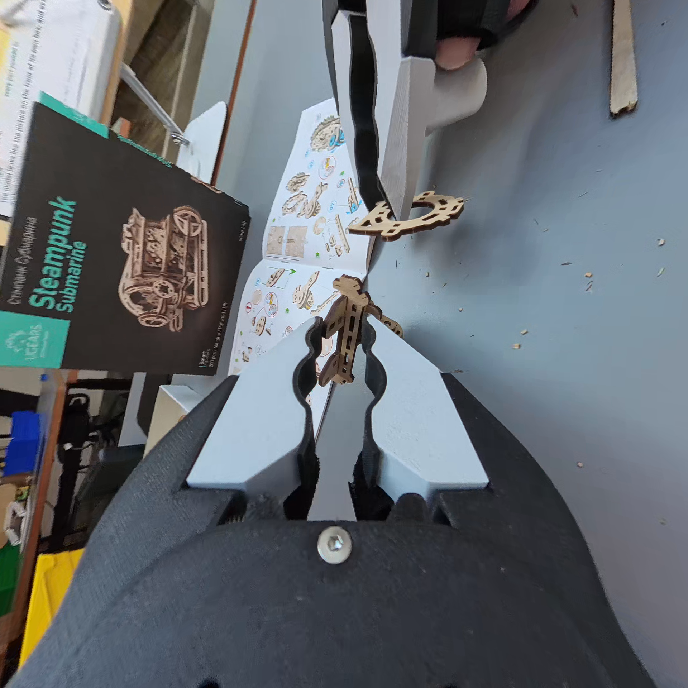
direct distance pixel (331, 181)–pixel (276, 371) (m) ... 0.207
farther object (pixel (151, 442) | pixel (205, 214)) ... pixel (151, 442)
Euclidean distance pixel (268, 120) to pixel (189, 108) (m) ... 3.727
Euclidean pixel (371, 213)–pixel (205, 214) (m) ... 0.211
